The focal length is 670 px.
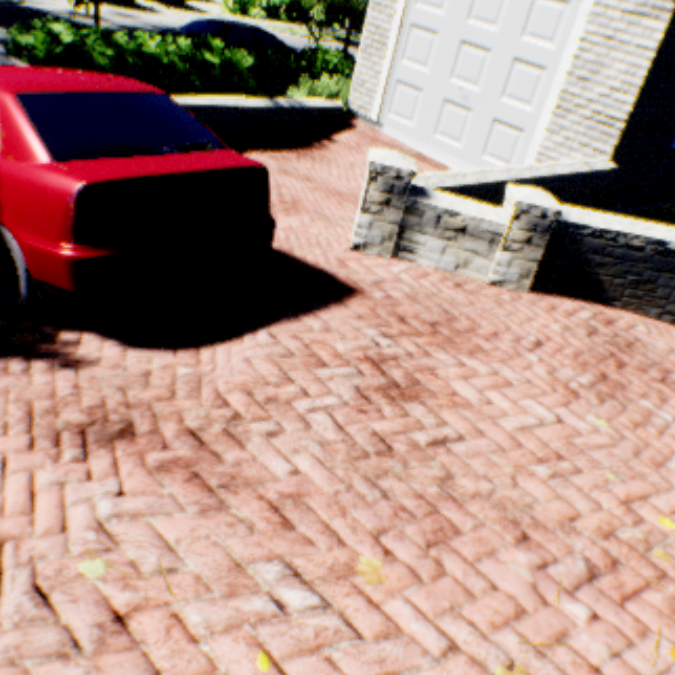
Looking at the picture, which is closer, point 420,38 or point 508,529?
point 508,529

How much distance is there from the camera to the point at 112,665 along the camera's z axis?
2.57 m

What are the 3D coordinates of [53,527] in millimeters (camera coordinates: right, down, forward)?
(-1312, 878, 3086)

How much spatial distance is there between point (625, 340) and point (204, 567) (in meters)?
4.50

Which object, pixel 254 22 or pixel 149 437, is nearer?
pixel 149 437

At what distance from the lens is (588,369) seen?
5421 millimetres

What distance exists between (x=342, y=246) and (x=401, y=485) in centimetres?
335

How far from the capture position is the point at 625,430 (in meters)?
4.76

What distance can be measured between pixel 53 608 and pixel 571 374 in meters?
4.05

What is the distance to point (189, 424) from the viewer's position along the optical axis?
12.7 feet

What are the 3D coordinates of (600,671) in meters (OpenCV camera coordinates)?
(1.18, 1.50, 3.01)

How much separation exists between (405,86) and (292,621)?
35.3 feet

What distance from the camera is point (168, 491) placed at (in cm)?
339

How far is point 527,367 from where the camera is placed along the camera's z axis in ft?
17.3

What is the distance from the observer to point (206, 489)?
3461mm

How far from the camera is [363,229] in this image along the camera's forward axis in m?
6.44

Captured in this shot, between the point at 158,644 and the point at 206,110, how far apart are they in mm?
9273

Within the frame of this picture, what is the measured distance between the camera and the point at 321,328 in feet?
16.9

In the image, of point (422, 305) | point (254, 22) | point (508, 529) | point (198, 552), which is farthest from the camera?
point (254, 22)

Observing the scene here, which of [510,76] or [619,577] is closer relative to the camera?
[619,577]

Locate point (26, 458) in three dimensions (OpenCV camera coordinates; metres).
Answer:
(-1.63, 0.63, 3.51)

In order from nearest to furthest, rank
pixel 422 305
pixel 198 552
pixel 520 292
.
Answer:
pixel 198 552
pixel 422 305
pixel 520 292

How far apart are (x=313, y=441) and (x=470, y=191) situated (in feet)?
14.4
